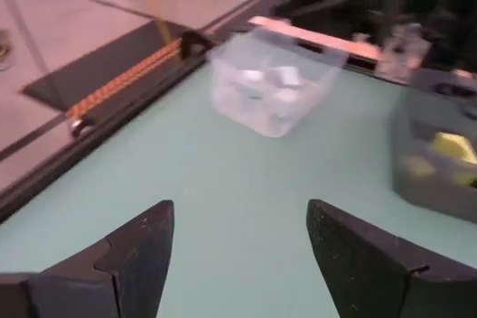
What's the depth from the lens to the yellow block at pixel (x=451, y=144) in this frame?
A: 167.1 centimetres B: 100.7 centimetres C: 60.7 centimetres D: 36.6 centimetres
D
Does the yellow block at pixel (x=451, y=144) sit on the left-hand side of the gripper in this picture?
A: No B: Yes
A
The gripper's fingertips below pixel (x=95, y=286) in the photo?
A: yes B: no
B
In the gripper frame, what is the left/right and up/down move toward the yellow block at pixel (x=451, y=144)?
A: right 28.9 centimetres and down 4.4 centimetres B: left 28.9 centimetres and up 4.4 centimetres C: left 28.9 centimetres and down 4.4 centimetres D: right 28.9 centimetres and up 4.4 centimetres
A
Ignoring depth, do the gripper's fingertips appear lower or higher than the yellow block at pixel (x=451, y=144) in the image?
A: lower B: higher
A
